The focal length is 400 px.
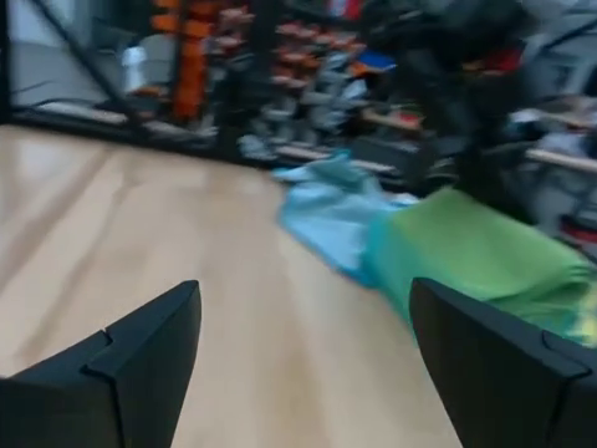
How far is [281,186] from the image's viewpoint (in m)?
0.649

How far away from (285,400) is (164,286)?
0.145 m

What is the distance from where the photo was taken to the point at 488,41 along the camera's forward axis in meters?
0.392

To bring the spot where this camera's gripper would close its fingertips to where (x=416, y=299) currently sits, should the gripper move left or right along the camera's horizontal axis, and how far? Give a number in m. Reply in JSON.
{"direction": "right", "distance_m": 0.029}

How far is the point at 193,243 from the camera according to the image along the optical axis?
41.9 centimetres

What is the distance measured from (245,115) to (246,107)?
0.047 feet

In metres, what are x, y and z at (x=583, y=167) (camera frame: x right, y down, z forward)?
(1.725, -0.343, 2.572)

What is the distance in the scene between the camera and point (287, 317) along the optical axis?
1.147ft

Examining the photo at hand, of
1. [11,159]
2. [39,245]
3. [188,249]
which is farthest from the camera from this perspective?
[11,159]

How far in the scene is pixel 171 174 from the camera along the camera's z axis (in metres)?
0.577

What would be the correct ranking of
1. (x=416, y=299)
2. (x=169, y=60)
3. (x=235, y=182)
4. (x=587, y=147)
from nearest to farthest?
(x=416, y=299), (x=235, y=182), (x=169, y=60), (x=587, y=147)

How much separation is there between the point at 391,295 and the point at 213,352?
0.652 ft

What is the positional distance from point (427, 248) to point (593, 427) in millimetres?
339

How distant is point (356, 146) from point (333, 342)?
6.292 ft

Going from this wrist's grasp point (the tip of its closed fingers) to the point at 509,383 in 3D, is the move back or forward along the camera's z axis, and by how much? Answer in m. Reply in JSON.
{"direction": "back", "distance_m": 0.038}

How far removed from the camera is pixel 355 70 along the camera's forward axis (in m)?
2.243

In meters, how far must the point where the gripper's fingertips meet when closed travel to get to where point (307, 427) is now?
0.183

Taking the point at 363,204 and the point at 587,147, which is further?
the point at 587,147

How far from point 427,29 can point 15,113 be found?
0.593m

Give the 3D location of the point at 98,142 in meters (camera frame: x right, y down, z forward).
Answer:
(-0.320, -0.130, 0.619)

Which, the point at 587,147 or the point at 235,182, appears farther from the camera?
the point at 587,147

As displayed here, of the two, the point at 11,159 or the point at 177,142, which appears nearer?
the point at 11,159

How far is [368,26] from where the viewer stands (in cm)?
44.1

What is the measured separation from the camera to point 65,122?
61.2 cm

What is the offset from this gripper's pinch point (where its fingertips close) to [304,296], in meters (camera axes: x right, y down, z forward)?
(0.003, 0.051, 0.276)

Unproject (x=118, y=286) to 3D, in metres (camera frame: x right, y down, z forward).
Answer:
(-0.150, 0.053, 0.324)

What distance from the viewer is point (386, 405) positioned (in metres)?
0.290
